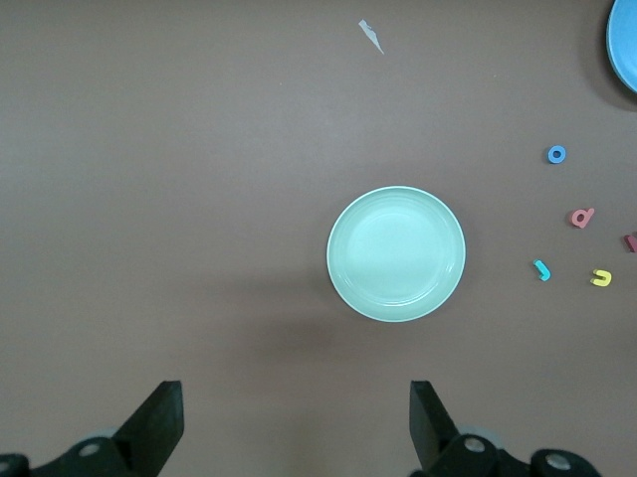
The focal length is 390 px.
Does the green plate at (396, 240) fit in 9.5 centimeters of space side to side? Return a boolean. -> false
